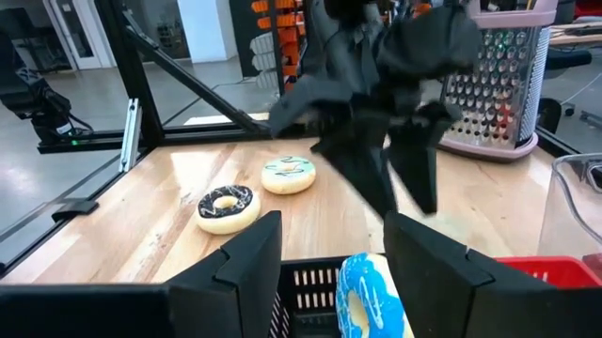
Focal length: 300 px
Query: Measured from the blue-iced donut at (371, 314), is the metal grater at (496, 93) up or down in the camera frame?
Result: Up
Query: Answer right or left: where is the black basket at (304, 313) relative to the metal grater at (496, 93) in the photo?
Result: Left
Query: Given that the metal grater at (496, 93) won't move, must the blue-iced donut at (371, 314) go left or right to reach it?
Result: Right
